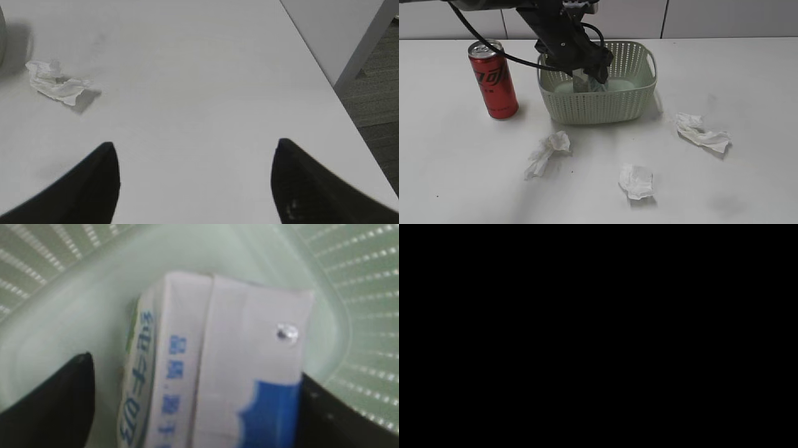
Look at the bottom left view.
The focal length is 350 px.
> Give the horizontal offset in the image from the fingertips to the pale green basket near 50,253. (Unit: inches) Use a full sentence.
The lateral offset of the pale green basket near 50,253 from the gripper fingertips is 2.2in left.
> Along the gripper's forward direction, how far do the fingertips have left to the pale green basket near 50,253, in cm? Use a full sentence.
Along where the gripper points, the separation between its tips and the pale green basket near 50,253 is 5.0cm.
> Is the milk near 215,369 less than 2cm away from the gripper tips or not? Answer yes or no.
No
